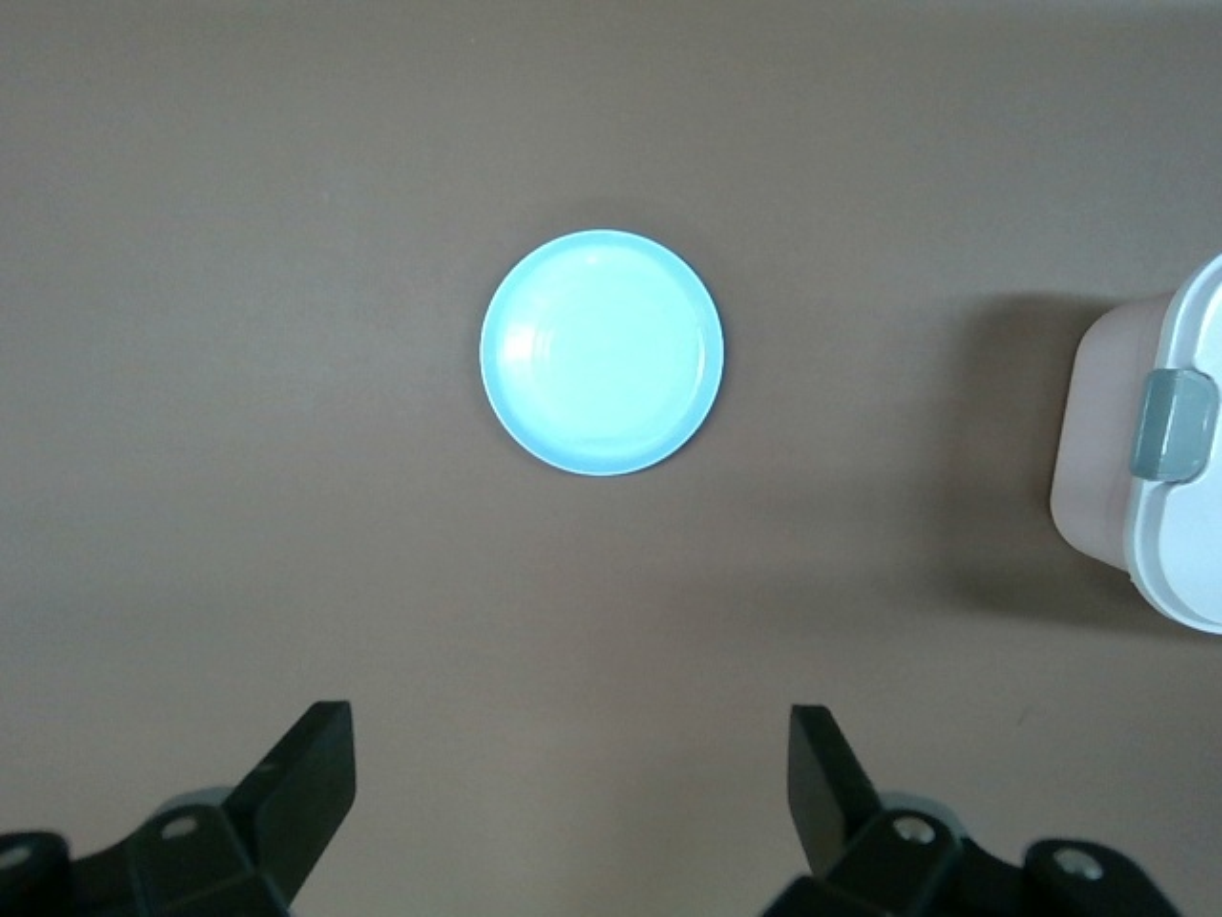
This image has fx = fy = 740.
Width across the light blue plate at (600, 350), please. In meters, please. 0.184 meters.
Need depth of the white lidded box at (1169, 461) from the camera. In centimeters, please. 42.8 centimeters.
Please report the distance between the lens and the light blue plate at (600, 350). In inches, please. 22.7 inches.
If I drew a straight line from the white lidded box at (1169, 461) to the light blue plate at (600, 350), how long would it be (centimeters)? 37.8 centimeters.
